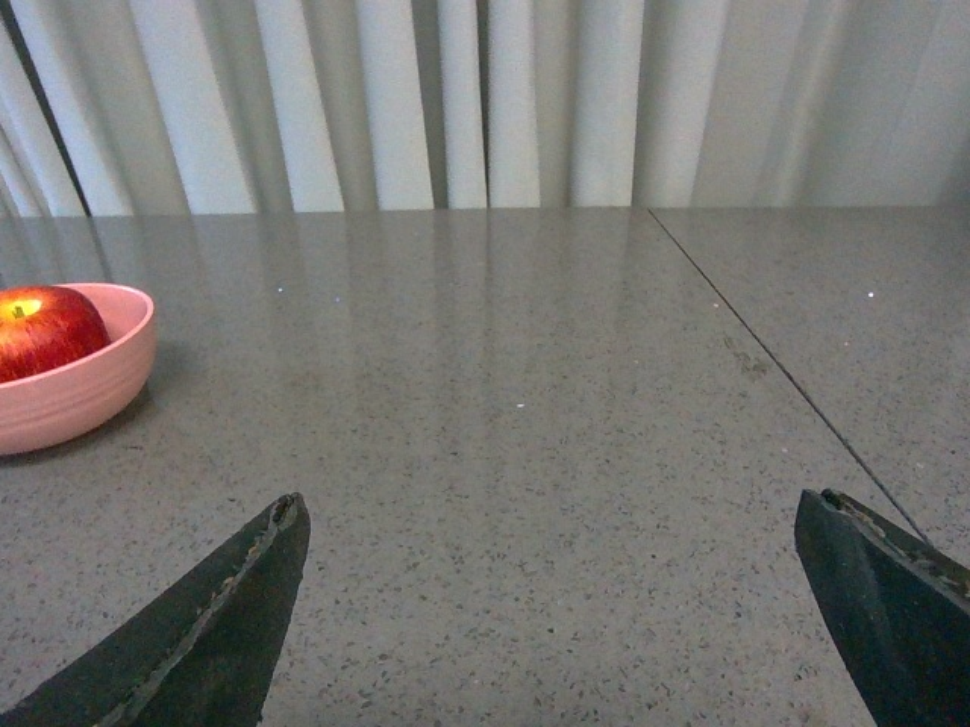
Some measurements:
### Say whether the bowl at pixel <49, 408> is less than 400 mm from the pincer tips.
yes

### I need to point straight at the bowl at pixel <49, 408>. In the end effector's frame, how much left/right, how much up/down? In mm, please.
222 mm to the left, then 92 mm down

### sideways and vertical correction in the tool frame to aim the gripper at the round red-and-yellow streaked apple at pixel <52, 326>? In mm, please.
249 mm to the left, then 75 mm down

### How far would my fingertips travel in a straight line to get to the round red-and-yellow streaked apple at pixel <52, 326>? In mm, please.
342 mm

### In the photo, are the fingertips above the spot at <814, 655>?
yes

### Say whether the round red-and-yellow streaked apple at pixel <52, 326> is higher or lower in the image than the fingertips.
higher

